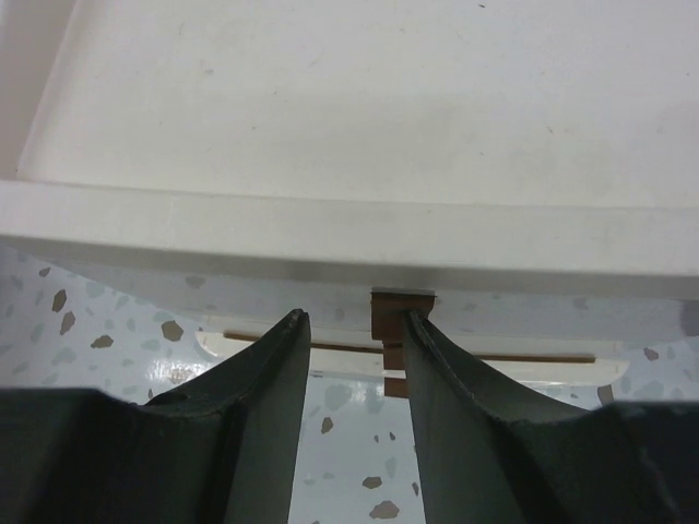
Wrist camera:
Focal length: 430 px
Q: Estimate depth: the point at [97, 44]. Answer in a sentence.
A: The point at [97, 44] sits 14.2 cm from the camera.
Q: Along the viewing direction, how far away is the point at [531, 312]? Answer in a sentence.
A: Seen from the camera, the point at [531, 312] lies at a depth of 15.7 cm.
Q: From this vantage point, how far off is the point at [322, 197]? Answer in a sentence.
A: Measured from the camera, the point at [322, 197] is 11.6 cm away.
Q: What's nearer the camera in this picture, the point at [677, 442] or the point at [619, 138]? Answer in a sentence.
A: Of the point at [677, 442] and the point at [619, 138], the camera is closer to the point at [677, 442].
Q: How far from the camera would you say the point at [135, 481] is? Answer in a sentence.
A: Measured from the camera, the point at [135, 481] is 4.2 cm away.
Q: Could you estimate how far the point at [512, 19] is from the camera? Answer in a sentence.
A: The camera depth at the point at [512, 19] is 13.0 cm.
